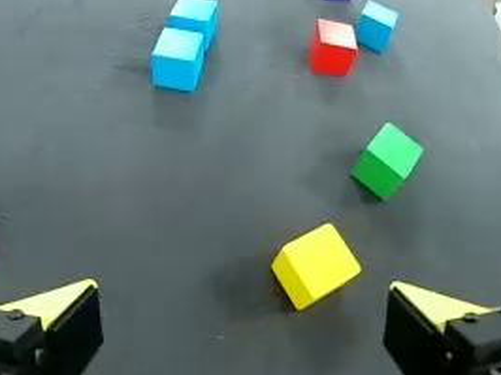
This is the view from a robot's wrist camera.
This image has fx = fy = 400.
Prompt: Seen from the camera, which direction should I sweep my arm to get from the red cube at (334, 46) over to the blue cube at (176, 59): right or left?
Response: Left.

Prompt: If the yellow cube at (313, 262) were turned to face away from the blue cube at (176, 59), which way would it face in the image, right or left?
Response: Right.

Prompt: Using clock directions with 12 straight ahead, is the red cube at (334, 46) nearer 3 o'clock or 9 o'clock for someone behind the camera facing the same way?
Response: 3 o'clock.

